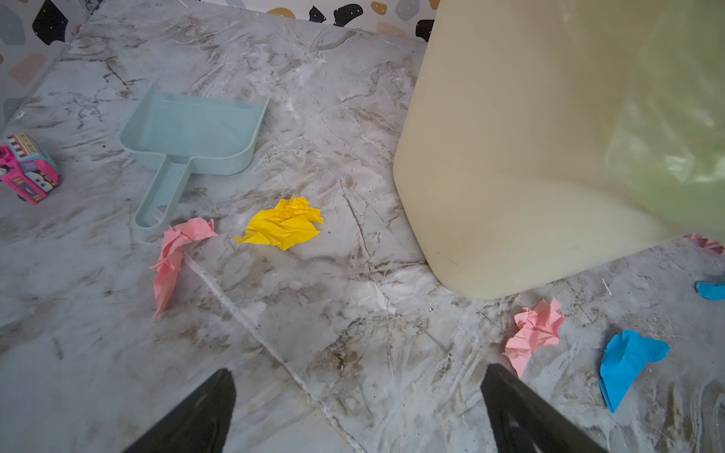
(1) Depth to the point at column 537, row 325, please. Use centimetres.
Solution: In this image, the depth of the point at column 537, row 325 is roughly 23.4 centimetres.
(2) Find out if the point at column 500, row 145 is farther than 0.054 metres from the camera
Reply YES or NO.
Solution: YES
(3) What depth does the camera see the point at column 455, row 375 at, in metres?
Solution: In this image, the depth of the point at column 455, row 375 is roughly 0.215 metres.
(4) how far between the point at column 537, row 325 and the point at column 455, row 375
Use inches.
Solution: The straight-line distance between the point at column 537, row 325 and the point at column 455, row 375 is 3.6 inches.
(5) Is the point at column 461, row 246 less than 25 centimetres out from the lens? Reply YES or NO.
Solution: YES
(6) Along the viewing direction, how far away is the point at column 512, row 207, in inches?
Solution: The point at column 512, row 207 lies at roughly 5.3 inches from the camera.
